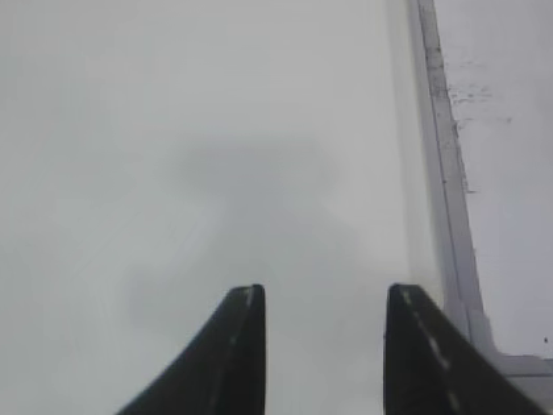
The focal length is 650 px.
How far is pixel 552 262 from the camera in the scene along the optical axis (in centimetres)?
31.5

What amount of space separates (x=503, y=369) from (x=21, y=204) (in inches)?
11.09

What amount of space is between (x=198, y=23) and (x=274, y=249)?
20.8 centimetres

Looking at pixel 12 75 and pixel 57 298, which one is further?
pixel 12 75

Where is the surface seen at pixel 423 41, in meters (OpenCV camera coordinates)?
(0.098, -0.111, 0.421)

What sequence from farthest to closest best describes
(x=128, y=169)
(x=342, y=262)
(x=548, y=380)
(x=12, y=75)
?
(x=12, y=75) > (x=128, y=169) > (x=342, y=262) > (x=548, y=380)

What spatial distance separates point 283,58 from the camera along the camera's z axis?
435mm

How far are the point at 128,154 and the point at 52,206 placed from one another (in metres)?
0.05

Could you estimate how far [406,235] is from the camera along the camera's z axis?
0.34 m

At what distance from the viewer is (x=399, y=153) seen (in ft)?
1.22

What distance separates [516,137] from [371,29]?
133 mm

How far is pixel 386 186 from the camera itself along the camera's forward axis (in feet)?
1.18

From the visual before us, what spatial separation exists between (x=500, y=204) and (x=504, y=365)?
0.09 metres

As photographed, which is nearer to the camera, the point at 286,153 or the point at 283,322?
the point at 283,322

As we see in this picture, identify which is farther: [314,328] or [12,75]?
[12,75]

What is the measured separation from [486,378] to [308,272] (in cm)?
25.2

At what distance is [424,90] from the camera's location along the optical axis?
397mm

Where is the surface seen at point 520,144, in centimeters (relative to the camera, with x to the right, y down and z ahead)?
(13.9, -3.6, 36.0)

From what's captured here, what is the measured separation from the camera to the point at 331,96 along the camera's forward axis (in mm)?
408

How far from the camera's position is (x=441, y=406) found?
79 mm

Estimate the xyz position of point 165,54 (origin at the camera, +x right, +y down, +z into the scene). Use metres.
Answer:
(-0.078, -0.108, 0.456)

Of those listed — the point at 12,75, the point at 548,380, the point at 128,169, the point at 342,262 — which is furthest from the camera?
the point at 12,75

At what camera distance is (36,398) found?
0.32 m
